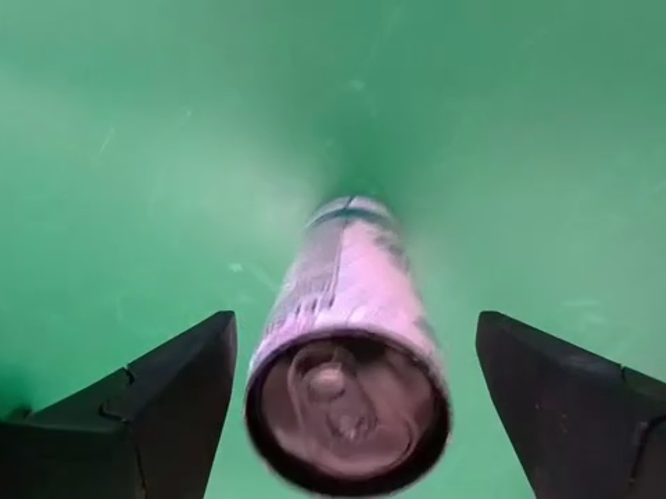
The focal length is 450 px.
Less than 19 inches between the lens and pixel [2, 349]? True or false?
True.
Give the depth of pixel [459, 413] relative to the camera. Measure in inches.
About 11.6 inches.
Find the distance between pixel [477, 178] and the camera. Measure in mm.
About 250 millimeters.
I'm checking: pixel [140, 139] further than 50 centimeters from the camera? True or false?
False.
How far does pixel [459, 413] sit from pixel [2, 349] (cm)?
About 32.5 centimeters.
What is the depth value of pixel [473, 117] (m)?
About 0.241 meters.
